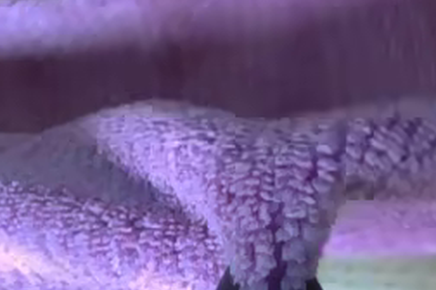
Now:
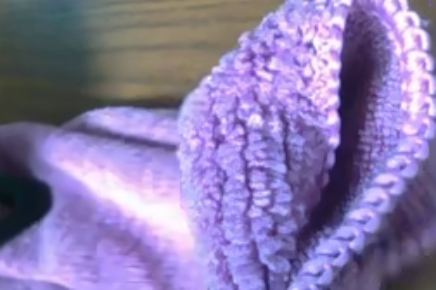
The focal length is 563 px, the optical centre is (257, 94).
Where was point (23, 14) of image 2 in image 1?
out of view
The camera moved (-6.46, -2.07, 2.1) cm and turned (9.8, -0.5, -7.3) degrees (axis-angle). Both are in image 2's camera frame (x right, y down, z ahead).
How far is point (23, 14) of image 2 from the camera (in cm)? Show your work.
Same point in image 1: out of view, so can't triangulate
Depth by eye ≈ 32.5 cm
